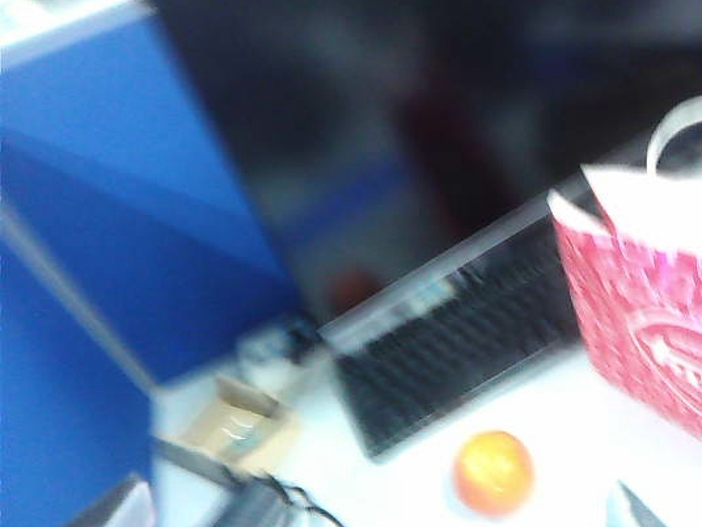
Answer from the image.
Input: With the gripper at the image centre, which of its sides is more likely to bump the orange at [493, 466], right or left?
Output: Right
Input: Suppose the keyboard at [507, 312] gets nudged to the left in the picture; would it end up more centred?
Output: Yes
